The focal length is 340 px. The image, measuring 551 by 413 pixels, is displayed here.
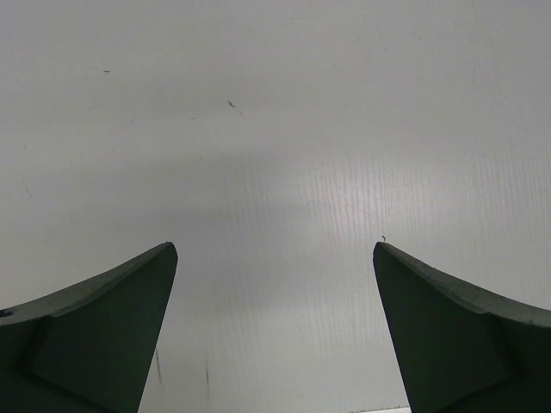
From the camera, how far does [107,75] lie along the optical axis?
10.82 inches

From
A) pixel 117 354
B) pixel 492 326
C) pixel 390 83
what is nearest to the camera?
pixel 492 326

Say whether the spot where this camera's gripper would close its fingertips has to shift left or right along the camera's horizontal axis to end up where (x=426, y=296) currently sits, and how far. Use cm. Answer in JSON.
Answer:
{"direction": "right", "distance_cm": 4.8}

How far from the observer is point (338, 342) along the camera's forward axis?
280 mm

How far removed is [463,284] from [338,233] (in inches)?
7.19

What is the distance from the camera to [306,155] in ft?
0.892

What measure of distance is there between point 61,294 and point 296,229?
8.00 inches

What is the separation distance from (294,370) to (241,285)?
0.087 m

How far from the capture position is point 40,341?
0.215ft

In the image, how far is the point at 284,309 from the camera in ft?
0.918

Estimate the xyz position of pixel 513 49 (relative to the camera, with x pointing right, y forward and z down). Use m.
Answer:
(0.204, 0.261, -0.138)

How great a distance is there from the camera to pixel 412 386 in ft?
0.342

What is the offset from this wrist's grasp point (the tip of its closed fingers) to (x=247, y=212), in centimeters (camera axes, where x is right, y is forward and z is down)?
(-1.5, 12.7, -2.1)

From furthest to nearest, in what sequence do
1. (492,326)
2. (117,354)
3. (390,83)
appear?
(390,83) → (117,354) → (492,326)

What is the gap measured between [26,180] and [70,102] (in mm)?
76

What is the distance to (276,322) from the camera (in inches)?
11.06

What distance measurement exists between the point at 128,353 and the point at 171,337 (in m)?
0.197

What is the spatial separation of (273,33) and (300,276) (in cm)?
20.3

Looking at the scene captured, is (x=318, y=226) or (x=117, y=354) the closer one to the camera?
(x=117, y=354)

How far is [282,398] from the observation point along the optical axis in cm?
28.5

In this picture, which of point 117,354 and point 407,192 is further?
point 407,192

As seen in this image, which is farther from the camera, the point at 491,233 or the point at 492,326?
the point at 491,233

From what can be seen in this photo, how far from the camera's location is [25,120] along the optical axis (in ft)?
0.917

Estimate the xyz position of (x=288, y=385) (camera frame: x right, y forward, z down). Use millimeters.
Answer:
(19, 284, 146)

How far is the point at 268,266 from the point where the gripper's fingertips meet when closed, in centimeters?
13.1

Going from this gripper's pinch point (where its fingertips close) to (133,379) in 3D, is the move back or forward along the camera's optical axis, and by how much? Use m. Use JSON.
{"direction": "back", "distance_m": 0.044}

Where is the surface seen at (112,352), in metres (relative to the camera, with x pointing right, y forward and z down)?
(-0.043, 0.093, 0.038)
